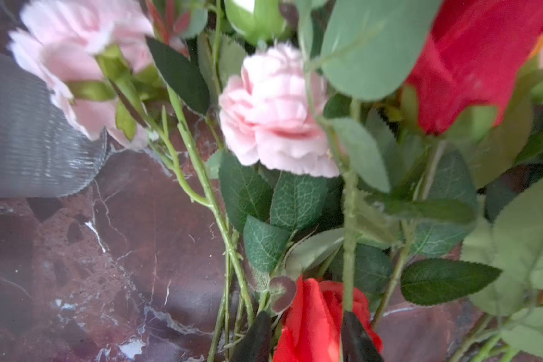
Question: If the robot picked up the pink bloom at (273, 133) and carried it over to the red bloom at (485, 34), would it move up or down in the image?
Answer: up

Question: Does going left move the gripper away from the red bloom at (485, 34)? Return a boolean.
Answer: true

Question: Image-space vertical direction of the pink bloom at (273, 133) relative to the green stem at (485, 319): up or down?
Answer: up

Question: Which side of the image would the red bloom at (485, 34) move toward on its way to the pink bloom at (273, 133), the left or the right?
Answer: left

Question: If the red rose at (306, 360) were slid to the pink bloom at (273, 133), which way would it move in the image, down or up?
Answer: up

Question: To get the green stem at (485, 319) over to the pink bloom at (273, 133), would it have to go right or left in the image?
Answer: left

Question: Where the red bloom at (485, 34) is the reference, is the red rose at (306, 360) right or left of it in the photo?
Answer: left

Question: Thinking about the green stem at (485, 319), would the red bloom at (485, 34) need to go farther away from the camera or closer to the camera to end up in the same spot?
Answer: farther

